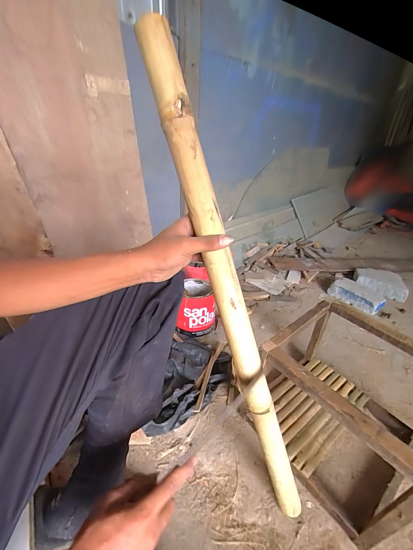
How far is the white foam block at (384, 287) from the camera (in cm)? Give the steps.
Endpoints: (353, 275), (409, 291)
Physical size ≈ 28.5 cm
Apparent size = √((409 - 353)² + (291 - 275)²) = 58 px
Focal length ≈ 250 px
Distance = focal length · physical size / apparent size = 250 · 28.5 / 58 = 122.8 cm
